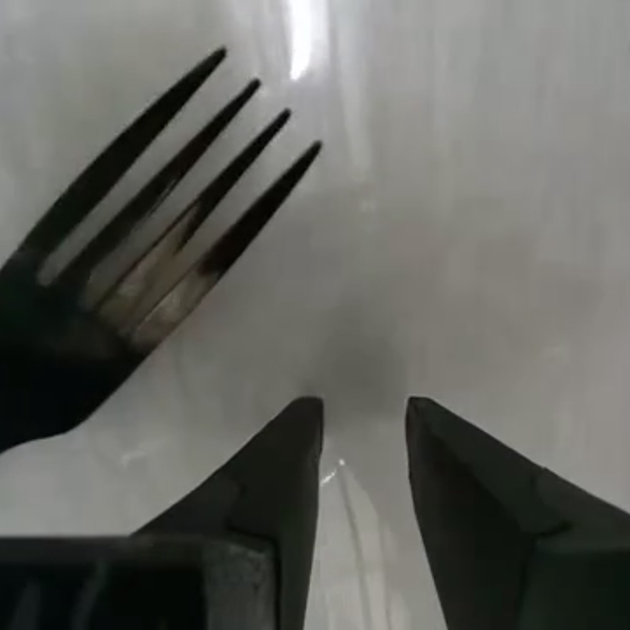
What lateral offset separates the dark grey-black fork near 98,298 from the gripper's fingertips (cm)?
Left 4.2 cm.

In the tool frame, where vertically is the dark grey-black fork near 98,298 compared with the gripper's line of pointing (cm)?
Up 2.9 cm.

